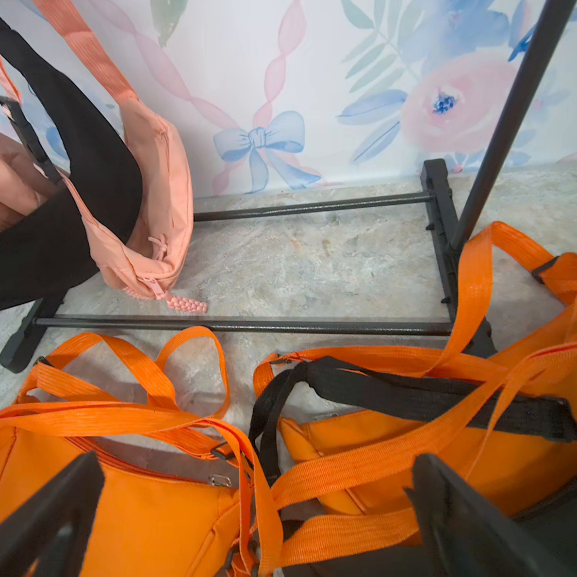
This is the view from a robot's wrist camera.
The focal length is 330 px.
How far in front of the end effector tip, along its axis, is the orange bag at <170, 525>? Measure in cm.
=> The forward distance from the fingertips along the gripper's pointing direction to the orange bag at <170, 525> is 10.2 cm.
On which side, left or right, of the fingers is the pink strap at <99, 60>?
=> Relative to the gripper, the pink strap at <99, 60> is on the left.
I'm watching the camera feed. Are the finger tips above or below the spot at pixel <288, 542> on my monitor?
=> In the picture, the finger tips are above the spot at pixel <288, 542>.
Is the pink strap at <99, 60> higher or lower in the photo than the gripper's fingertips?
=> The pink strap at <99, 60> is higher in the photo.
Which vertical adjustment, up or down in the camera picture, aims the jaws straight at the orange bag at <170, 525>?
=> For the jaws to point directly at the orange bag at <170, 525>, the camera frame direction is down.
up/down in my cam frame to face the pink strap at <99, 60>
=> Per the wrist feed, pointing the jaws at the pink strap at <99, 60> needs a move up.
